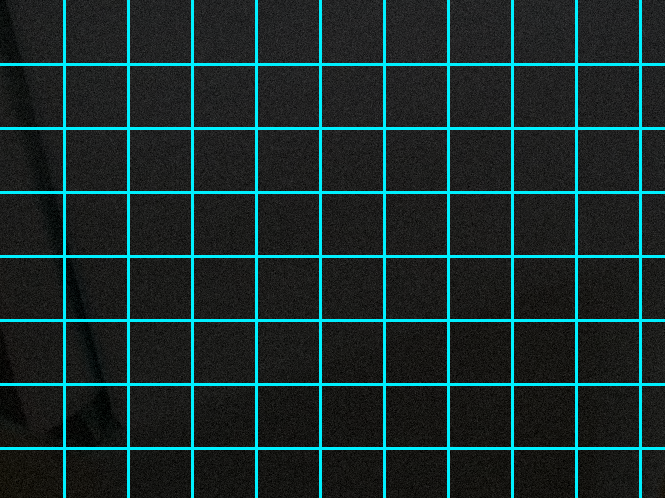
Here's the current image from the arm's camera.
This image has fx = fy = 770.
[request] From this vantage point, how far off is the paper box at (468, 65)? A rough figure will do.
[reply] About 9cm
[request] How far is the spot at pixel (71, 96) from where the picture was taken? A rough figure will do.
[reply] About 8cm
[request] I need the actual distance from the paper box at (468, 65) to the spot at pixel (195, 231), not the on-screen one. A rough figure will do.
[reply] About 4cm
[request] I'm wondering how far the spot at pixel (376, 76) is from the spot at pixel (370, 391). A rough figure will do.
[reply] About 4cm
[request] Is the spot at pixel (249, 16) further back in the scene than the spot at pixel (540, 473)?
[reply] No
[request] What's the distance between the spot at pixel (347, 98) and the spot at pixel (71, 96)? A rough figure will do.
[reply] About 3cm
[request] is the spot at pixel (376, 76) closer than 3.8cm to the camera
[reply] No
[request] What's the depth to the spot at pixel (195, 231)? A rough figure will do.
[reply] About 8cm
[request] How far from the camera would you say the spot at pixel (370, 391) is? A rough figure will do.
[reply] About 9cm
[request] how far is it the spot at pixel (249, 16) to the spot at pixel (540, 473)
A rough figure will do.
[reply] About 7cm
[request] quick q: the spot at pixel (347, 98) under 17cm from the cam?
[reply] Yes
